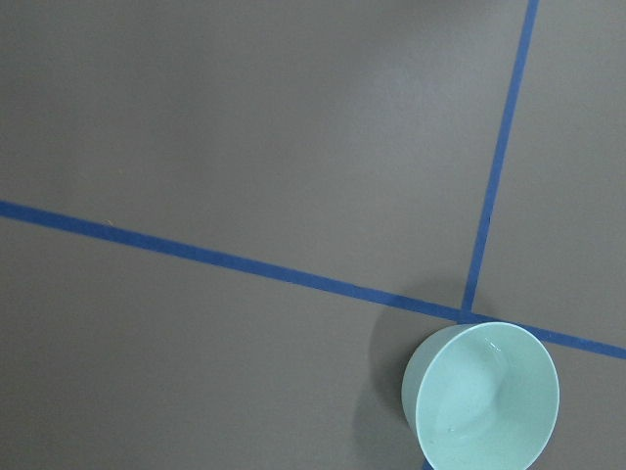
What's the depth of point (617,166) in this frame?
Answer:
41 cm or so.
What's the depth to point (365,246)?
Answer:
Maybe 35 cm.
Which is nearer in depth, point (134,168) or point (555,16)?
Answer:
That's point (134,168).
